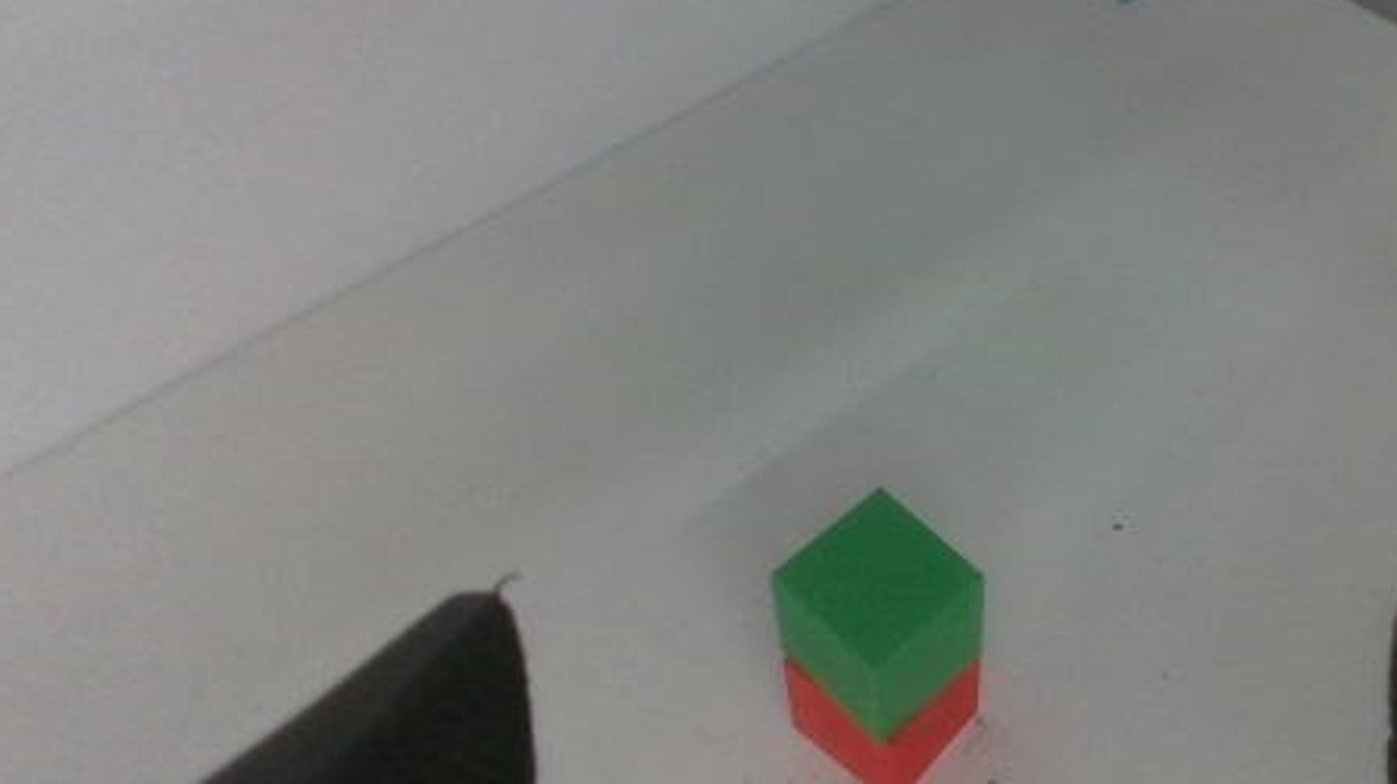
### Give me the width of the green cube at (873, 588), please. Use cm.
7

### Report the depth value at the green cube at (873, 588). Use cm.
46

